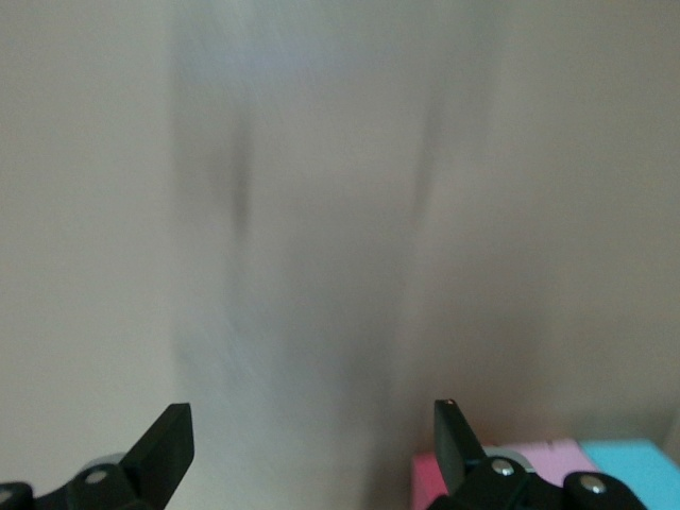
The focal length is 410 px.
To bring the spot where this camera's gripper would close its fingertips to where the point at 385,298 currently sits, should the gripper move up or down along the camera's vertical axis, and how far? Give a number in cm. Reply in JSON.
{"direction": "up", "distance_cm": 3.5}

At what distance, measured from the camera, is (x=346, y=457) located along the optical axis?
282mm

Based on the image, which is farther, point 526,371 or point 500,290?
point 526,371

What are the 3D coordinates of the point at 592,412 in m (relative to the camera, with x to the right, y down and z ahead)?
(0.184, 0.115, 0.299)

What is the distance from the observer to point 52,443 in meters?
0.25

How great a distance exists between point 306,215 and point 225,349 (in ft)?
0.31

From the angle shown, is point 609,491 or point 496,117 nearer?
point 609,491

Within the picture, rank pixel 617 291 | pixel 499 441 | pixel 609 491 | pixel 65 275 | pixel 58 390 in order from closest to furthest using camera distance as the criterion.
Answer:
pixel 609 491, pixel 65 275, pixel 58 390, pixel 617 291, pixel 499 441

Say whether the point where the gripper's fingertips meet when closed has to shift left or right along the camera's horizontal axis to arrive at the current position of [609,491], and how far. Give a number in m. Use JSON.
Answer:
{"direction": "right", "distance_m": 0.071}

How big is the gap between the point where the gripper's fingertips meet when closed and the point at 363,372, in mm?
101

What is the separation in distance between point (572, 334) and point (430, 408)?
0.351 ft

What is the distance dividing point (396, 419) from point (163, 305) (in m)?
0.17

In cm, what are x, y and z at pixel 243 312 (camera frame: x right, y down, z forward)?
(-5.7, 3.2, 23.7)

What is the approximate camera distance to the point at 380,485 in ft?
0.97

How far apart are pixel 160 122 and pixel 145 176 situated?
0.03 m

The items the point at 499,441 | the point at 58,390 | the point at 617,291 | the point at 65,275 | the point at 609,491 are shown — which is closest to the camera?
the point at 609,491

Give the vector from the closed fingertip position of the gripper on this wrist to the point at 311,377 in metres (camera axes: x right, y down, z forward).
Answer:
(-0.008, 0.016, 0.093)

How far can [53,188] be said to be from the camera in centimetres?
20.1

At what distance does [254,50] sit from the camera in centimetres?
19.3

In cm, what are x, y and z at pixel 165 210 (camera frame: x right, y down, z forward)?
(-9.2, -2.4, 21.2)

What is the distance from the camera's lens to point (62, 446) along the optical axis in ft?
0.82

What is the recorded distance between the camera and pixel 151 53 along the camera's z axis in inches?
7.40

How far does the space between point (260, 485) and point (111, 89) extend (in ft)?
0.84

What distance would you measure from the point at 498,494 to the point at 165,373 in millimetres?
206

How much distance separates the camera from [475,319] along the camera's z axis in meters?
0.26

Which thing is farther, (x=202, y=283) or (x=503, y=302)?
(x=503, y=302)

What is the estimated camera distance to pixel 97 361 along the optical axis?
0.23 meters
